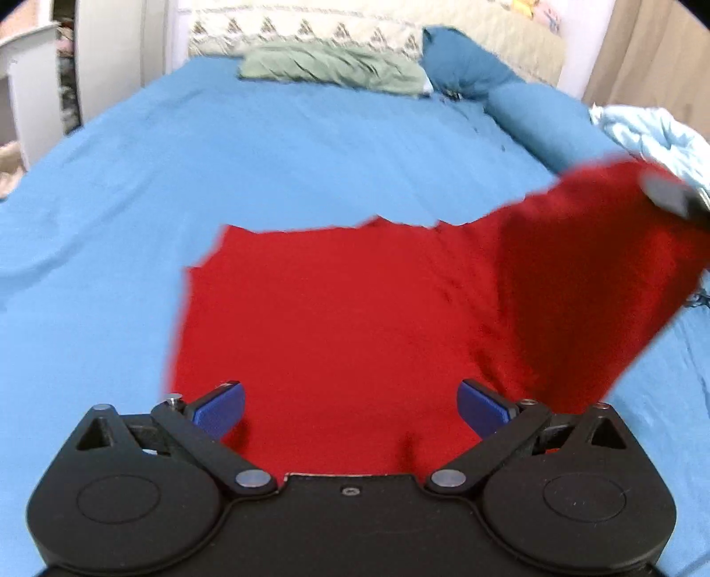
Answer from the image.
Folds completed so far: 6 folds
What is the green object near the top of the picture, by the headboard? A pillow
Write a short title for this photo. Handling fabric in a bedroom
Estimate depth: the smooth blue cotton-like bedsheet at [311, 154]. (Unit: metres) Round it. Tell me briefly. Depth: 0.48 meters.
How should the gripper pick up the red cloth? Pinch an edge and lift gently
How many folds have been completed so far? 6 folds have been completed so far.
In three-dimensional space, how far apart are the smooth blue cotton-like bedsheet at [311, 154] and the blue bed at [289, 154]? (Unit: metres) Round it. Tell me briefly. 0.04 meters
